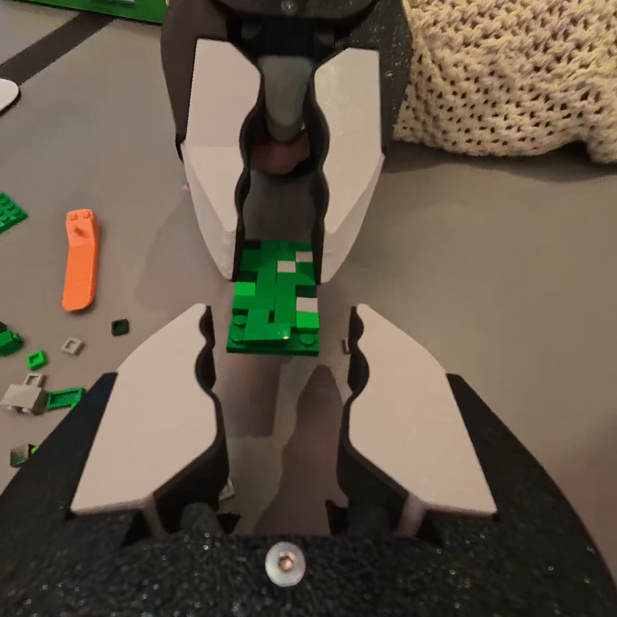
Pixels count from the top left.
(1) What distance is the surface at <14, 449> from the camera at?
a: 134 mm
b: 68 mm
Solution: a
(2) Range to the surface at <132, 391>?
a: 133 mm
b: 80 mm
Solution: b
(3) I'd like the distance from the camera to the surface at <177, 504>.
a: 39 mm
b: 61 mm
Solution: b
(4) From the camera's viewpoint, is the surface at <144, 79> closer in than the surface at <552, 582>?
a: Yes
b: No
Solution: b
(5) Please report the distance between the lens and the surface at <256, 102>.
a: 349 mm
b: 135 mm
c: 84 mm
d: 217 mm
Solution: b
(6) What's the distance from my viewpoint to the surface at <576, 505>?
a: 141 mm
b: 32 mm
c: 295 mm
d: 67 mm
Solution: a
